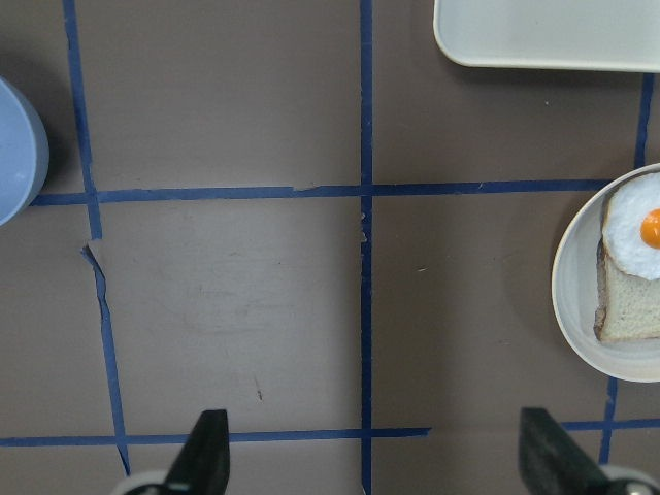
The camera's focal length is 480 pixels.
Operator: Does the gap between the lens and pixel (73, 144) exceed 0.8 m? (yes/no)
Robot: No
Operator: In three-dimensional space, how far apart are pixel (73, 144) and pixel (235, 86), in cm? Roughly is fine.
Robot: 15
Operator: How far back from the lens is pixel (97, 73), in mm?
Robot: 396
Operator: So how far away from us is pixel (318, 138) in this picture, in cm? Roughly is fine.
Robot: 41
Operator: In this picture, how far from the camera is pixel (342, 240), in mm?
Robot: 430
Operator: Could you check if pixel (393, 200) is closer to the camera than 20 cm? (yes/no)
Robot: No
